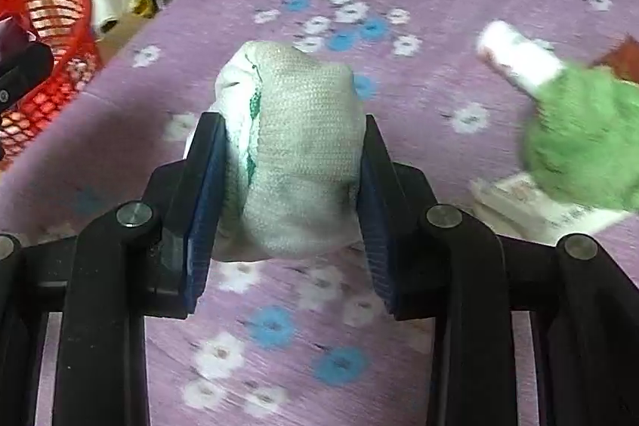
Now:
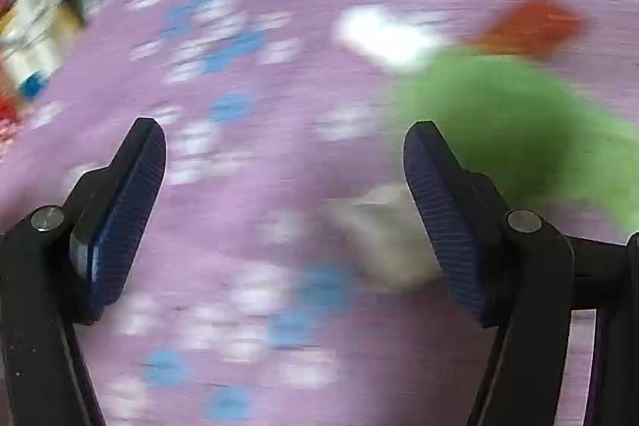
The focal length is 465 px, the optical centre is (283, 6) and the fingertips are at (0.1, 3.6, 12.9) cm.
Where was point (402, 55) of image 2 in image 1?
[530, 70]
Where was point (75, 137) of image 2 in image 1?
[180, 85]
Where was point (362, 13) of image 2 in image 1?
[495, 27]
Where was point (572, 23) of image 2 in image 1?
out of view
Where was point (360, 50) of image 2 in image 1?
[493, 58]
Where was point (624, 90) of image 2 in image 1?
out of view
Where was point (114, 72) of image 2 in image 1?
[224, 30]
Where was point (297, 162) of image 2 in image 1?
[421, 145]
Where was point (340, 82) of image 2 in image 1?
[460, 83]
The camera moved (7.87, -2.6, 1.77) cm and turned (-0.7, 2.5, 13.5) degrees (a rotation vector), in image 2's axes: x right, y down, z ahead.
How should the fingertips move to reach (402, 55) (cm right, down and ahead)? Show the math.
In image 1: (530, 70)
Lens distortion: too large to triangulate
Depth by eye ≈ 24.6 cm
Right of the camera = (x - centre x) * depth / focal length = (402 - 283) * 24.6 / 465 = 6.3 cm
Down from the camera = (y - centre y) * depth / focal length = (55 - 6) * 24.6 / 465 = 2.6 cm
From the fingertips = (right, down, depth) - fingertips = (6.3, 2.6, 24.6) - (0.1, 3.6, 12.9) = (6.2, -1.0, 11.7) cm
If I closed now, would that point be between the fingertips? no
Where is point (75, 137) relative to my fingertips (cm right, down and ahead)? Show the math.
In image 1: (180, 85)
Lens distortion: too large to triangulate
Depth by eye ≈ 31.5 cm
Right of the camera ≈ -15.6 cm
Down from the camera ≈ 9.8 cm
From the fingertips = (right, down, depth) - fingertips = (-15.6, 9.8, 31.5) - (0.1, 3.6, 12.9) = (-15.7, 6.2, 18.6) cm
If I closed now, would that point be between the fingertips? no
